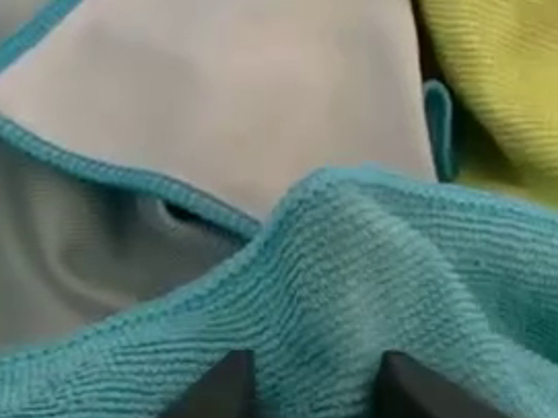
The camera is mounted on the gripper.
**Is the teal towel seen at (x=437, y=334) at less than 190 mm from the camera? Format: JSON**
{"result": true}

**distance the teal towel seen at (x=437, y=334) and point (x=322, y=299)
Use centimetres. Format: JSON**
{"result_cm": 1.8}

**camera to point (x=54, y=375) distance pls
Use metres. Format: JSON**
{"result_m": 0.100}

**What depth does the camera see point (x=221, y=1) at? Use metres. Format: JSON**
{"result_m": 0.186}

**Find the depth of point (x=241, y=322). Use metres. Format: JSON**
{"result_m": 0.102}

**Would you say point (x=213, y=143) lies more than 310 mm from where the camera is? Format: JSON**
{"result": false}

